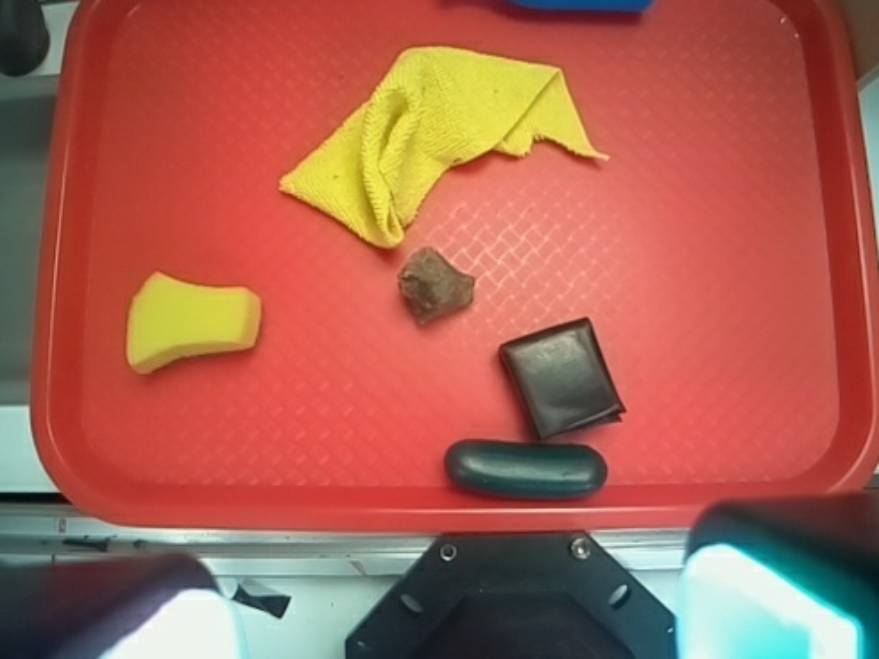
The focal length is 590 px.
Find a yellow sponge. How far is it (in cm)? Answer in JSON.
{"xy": [192, 319], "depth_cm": 25.5}
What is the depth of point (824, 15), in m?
0.286
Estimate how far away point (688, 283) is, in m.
0.285
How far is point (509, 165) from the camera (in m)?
0.289
